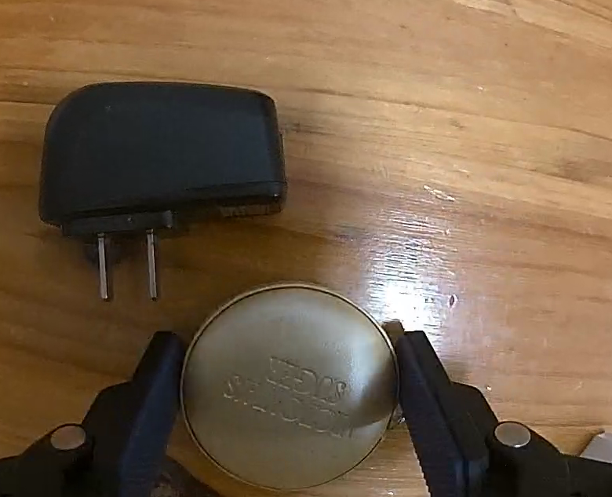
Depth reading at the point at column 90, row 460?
~2.8 in.
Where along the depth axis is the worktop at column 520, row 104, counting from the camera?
~5.1 in.
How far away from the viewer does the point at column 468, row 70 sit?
~5.0 in.
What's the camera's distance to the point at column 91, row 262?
~4.7 in.
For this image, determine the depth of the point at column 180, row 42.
~4.9 in.
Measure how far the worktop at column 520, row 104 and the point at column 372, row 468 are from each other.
~4.4 in.
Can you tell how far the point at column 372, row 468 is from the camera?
~4.8 in.
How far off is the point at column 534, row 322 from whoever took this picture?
~5.0 in.
